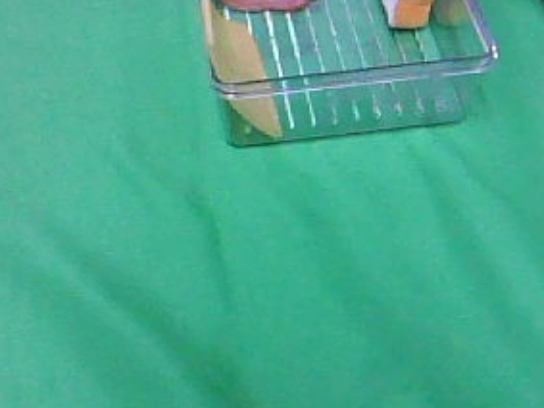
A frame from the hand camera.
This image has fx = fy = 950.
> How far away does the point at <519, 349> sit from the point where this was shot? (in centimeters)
40.1
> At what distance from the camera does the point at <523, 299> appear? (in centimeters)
41.5
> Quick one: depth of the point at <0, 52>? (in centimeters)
49.7
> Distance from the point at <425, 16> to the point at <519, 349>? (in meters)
0.187
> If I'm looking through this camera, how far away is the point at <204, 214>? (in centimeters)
43.8
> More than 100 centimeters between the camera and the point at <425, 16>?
no
